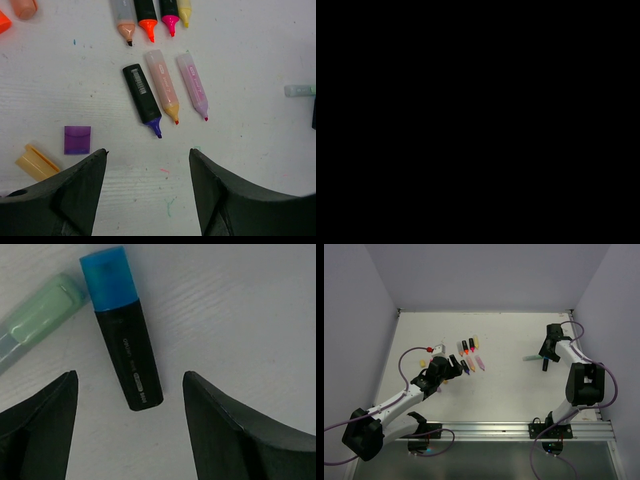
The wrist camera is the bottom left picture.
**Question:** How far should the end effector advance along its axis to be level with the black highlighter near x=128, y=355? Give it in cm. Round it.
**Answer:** In the gripper's forward direction, the gap from the tips to the black highlighter near x=128, y=355 measures 3 cm.

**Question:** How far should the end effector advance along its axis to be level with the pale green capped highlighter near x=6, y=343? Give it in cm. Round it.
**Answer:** In the gripper's forward direction, the gap from the tips to the pale green capped highlighter near x=6, y=343 measures 3 cm.

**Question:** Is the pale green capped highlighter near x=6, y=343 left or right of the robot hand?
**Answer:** The pale green capped highlighter near x=6, y=343 lies to the gripper's left.

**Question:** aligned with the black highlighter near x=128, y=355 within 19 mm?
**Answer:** No

